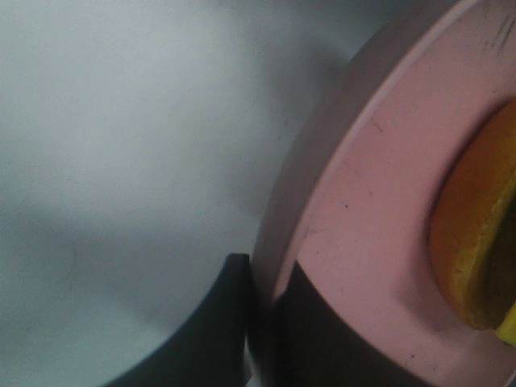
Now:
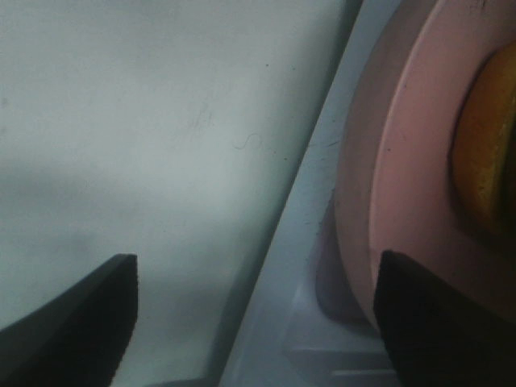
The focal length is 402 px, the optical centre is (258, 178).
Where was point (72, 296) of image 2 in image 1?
on the gripper
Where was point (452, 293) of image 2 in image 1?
on the gripper
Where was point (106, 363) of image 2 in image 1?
on the gripper
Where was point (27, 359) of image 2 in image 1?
on the gripper
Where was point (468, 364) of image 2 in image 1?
on the gripper
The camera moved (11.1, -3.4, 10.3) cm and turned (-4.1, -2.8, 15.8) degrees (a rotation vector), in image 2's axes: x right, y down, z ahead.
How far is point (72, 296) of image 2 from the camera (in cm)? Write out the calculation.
Same point in image 1: it moves with the camera, so can't triangulate
Depth ~ 9.0 cm
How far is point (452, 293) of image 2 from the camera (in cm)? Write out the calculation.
Same point in image 1: it moves with the camera, so can't triangulate
Depth ~ 9.3 cm
